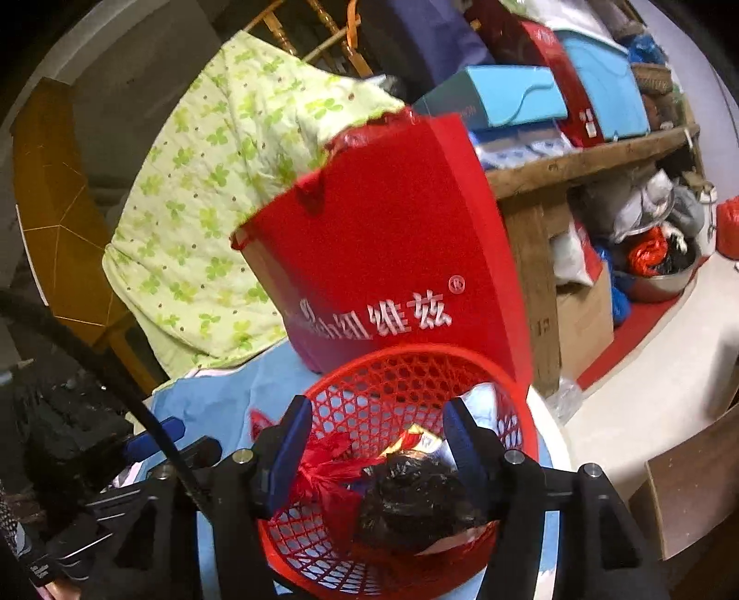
The difference in camera distance, the spot at pixel (520, 267) minus the spot at pixel (350, 342), is 132 mm.
Looking at the spot at pixel (592, 444) and the spot at pixel (232, 388), the camera sits closer to the spot at pixel (592, 444).
Measured point to point, the spot at pixel (541, 167) and the spot at pixel (560, 423) are 639 mm apart.
The direct distance between the spot at pixel (592, 444) and the spot at pixel (232, 388) works out to 1038 mm.
Of the two, the spot at pixel (560, 423) and the spot at pixel (541, 167), the farther is the spot at pixel (560, 423).
Seen from the camera, the spot at pixel (280, 359) lies at a depth of 774 mm.
